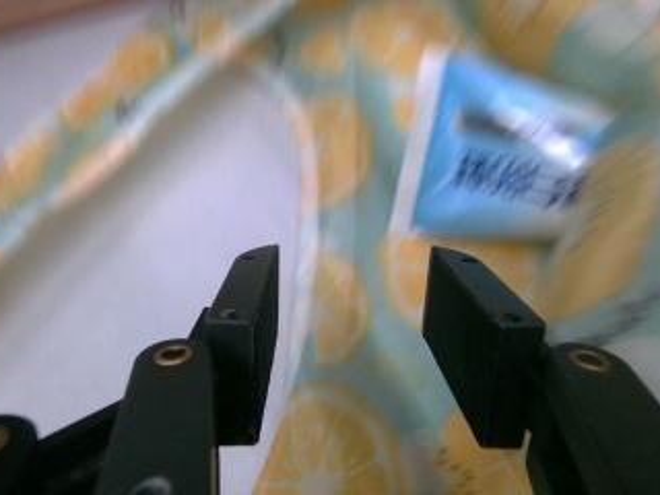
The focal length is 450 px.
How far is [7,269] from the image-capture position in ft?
0.50

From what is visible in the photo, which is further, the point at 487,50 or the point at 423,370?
the point at 487,50

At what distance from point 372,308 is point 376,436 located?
0.04 metres

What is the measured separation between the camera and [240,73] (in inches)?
7.39

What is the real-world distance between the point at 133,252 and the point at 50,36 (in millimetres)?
126

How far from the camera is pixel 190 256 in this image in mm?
151

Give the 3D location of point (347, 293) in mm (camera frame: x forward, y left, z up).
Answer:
(142, -5, -15)

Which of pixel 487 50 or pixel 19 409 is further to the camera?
pixel 487 50

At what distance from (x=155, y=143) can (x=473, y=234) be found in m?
0.12

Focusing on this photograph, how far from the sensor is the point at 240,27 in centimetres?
18.8

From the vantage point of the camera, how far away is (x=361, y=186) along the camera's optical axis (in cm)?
15.9

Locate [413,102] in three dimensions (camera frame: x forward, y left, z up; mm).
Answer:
(175, -32, 56)

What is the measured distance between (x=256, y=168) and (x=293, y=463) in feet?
0.33

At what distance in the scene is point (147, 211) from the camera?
160 mm

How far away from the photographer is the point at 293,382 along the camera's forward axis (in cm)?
13.1

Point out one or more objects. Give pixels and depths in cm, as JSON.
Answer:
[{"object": "blurred tube", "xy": [502, 155], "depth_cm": 13.8}]

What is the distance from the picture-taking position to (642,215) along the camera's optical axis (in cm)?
14.8
